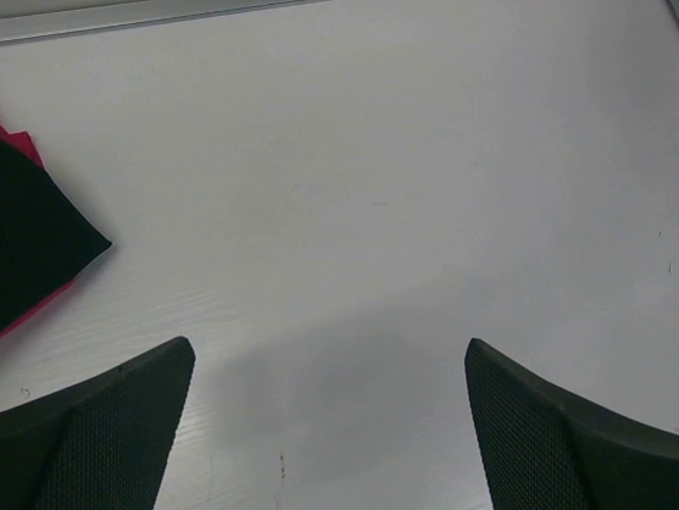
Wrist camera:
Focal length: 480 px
- my fingertips and the black t-shirt at (4, 228), less than 10 centimeters apart? (yes/no)
- No.
